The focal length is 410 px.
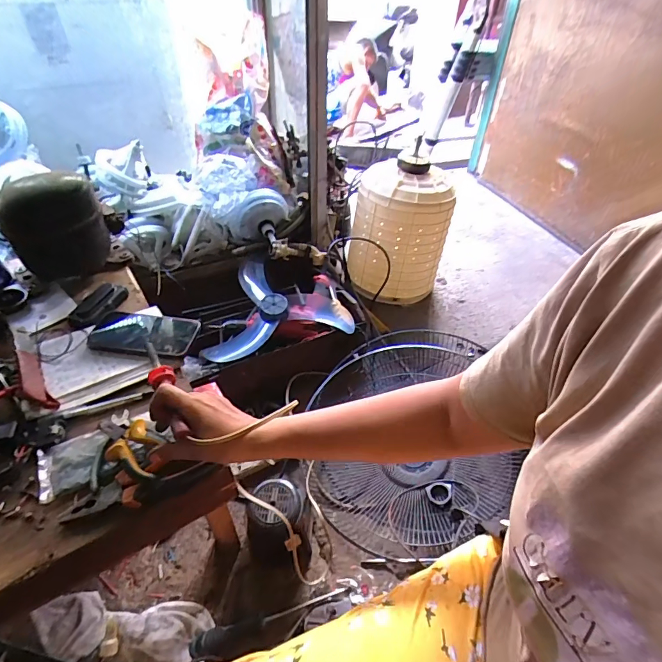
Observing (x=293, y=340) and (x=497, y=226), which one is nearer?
(x=293, y=340)

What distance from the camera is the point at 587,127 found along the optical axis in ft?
4.39

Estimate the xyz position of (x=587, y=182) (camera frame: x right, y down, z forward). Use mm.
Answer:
(878, -507, 1402)

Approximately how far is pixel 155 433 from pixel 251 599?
37.9cm

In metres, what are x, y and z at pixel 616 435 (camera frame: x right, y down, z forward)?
(0.143, 0.052, 0.206)

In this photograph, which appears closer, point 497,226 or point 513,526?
point 513,526

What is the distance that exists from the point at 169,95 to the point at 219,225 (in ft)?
1.38

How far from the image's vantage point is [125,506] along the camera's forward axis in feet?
1.54

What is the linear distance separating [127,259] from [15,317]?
216mm

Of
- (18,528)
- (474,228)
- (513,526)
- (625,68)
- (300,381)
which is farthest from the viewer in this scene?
(474,228)

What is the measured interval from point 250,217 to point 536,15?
1421 mm

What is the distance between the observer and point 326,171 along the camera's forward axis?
3.695 ft

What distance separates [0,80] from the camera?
1.06m

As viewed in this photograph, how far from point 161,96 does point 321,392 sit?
3.077 feet

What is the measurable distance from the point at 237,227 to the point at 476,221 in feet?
3.29

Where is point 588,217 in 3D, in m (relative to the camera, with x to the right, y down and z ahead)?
(0.885, -0.389, 1.410)

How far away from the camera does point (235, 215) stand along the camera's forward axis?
100.1 cm

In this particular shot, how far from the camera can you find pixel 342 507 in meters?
0.79

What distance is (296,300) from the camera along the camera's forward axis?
3.243 feet

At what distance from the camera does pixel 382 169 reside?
1.14 metres

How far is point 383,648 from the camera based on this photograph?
1.136ft

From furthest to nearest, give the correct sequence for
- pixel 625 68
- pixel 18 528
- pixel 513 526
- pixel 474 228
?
pixel 474 228 > pixel 625 68 > pixel 18 528 > pixel 513 526

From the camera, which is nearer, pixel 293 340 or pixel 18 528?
pixel 18 528
